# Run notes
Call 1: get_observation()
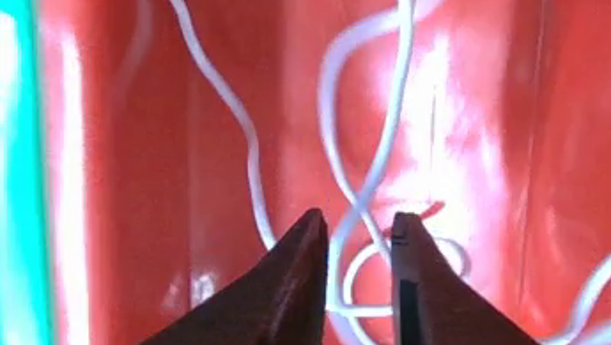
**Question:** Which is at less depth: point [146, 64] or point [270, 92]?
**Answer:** Point [146, 64]

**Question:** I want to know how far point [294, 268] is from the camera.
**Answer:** About 111 mm

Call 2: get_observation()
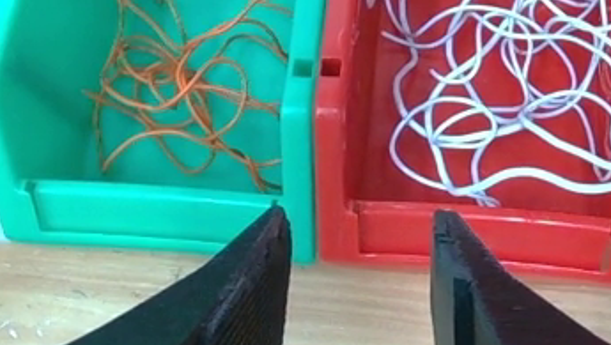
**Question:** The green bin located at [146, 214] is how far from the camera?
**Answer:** About 291 mm

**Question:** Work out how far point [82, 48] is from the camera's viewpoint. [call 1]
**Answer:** About 139 mm

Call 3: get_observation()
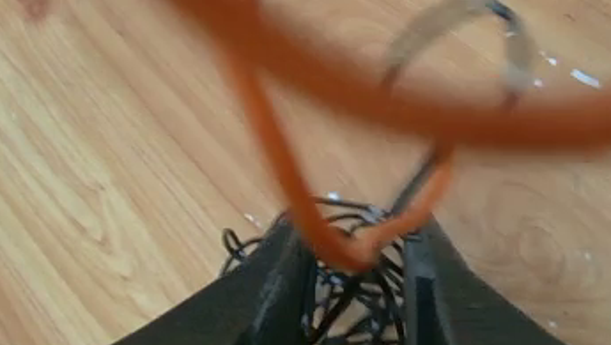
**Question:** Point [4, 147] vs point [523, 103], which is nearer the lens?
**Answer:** Point [523, 103]

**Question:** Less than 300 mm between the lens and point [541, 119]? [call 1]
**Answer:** Yes

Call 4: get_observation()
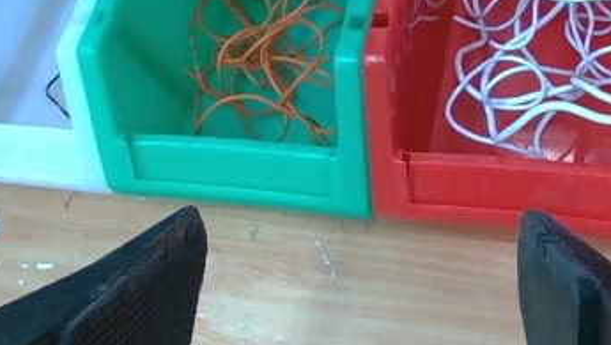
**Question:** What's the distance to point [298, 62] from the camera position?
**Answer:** About 356 mm

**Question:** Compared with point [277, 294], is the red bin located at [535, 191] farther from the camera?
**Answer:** No

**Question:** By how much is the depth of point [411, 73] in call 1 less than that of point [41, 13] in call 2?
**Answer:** 88 mm

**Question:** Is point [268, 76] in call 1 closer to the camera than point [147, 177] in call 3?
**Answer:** Yes

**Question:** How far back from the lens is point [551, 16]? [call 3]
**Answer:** About 214 mm

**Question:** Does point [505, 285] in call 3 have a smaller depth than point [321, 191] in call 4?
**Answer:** Yes

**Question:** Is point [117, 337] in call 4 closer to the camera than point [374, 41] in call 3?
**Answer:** Yes

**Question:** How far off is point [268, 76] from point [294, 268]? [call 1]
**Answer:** About 108 mm

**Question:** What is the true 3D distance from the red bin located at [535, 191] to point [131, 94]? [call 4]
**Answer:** About 175 mm

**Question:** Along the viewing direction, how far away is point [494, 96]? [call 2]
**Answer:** About 311 mm

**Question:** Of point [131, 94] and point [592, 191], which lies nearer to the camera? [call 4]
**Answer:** Point [592, 191]

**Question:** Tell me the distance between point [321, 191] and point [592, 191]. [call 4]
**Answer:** About 104 mm

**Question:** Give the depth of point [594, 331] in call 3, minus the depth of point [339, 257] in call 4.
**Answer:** -144 mm

